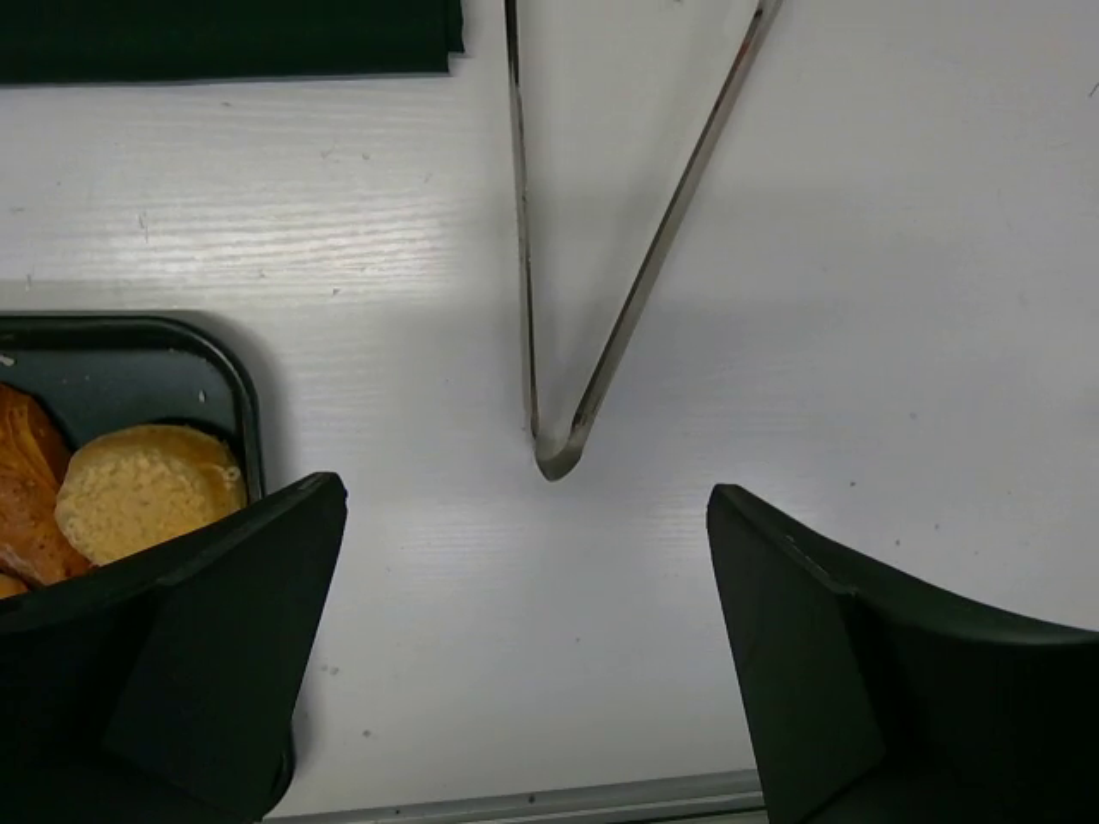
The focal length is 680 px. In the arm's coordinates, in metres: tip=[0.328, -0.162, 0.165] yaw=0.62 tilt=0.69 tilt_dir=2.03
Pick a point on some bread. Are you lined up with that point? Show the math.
Bread: pixel (143, 488)
Going straight down, the gripper lands at: (491, 387)
Gap right in the picture ≈ -0.134 m
Gap up in the picture ≈ -0.032 m
Picture right, in the arm's axes = (cos(yaw), sin(yaw)) = (cos(0.62), sin(0.62)) = (0.814, 0.581)
Picture up, in the arm's axes = (-sin(yaw), cos(yaw)) = (-0.581, 0.814)
Move = gap right × picture right + gap up × picture up = -0.134 × (0.814, 0.581) + (-0.032) × (-0.581, 0.814) = (-0.090, -0.104) m
Goal = tip + move = (0.328, -0.162) + (-0.090, -0.104) = (0.238, -0.266) m
Length of the move = √((-0.090)² + (-0.104)²) = 0.138 m
Lined up (within 0.02 m)? 0.138 ≥ 0.02, so no
